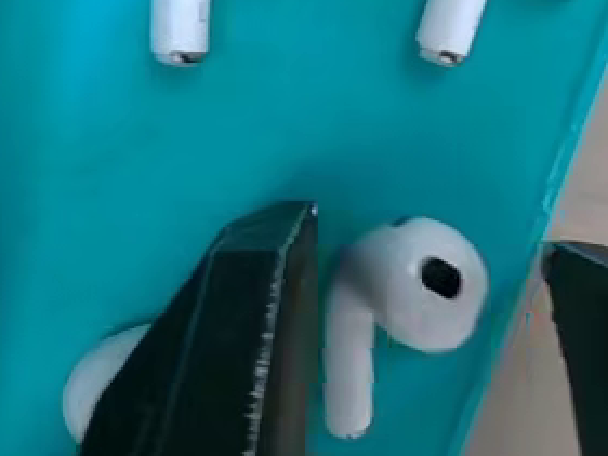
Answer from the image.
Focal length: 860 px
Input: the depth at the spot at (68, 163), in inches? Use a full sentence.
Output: In camera coordinates, the spot at (68, 163) has a depth of 4.0 inches.
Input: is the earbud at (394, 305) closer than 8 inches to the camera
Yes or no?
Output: yes
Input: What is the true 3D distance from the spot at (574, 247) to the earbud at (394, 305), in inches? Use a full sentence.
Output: The real-world distance between the spot at (574, 247) and the earbud at (394, 305) is approximately 0.9 inches.
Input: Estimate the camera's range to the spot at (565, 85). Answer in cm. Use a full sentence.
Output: The camera sees the spot at (565, 85) at a depth of 10.1 centimetres.
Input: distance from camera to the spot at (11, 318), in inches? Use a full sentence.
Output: From where the picture was taken, the spot at (11, 318) is about 4.2 inches away.
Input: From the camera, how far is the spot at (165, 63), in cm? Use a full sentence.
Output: The camera is separated from the spot at (165, 63) by 9.8 centimetres.
